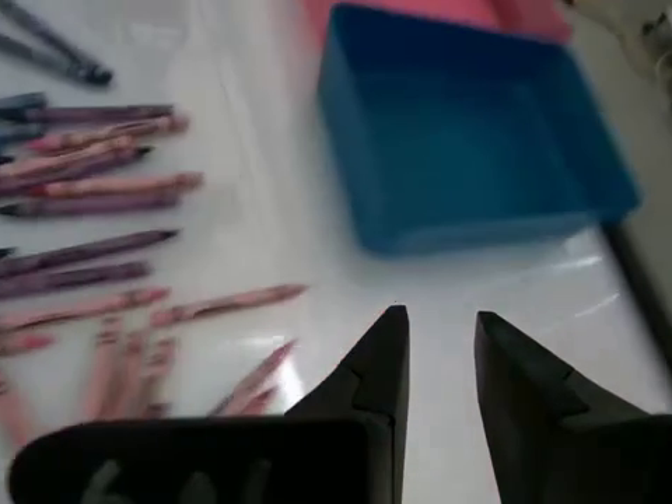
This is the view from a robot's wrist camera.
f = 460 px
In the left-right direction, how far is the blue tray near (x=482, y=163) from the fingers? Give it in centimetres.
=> Right: 6.6 cm
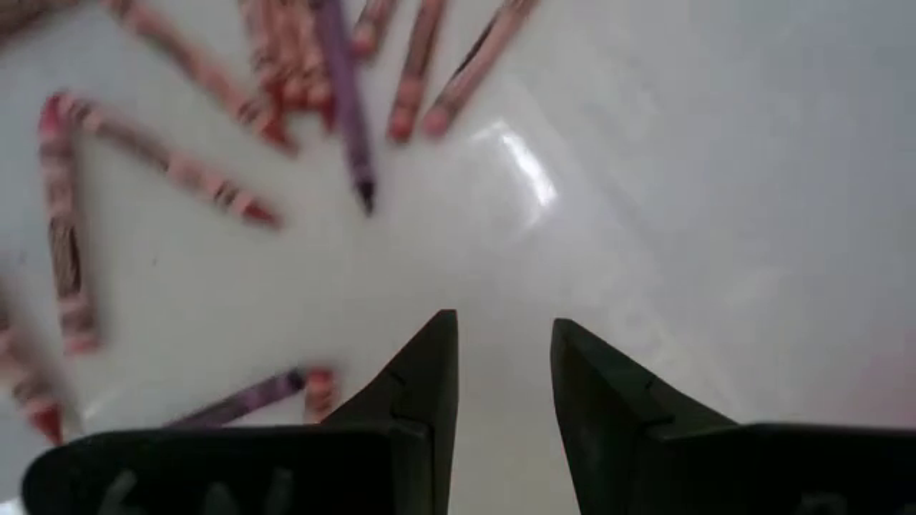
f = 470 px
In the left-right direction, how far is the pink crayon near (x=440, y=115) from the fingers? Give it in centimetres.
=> Left: 1.9 cm
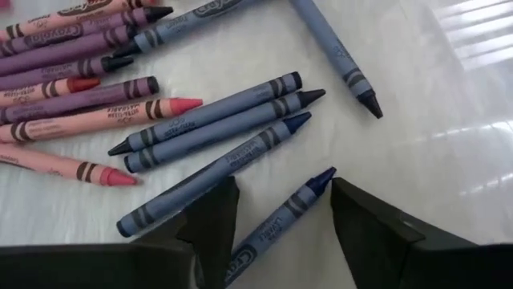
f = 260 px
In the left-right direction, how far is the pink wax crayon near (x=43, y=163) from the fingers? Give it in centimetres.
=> Left: 9.7 cm
